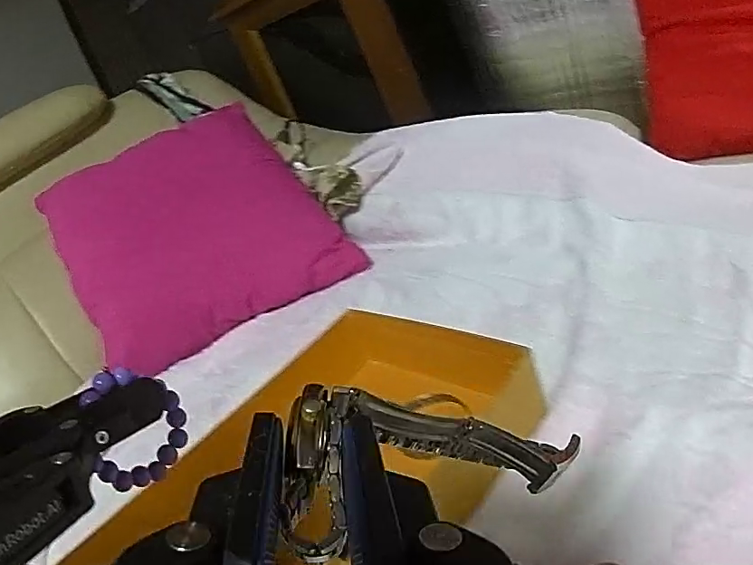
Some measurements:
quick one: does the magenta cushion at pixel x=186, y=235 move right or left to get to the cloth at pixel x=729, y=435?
right
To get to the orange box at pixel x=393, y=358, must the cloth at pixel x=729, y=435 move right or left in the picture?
left
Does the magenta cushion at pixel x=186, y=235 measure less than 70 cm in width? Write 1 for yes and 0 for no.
1
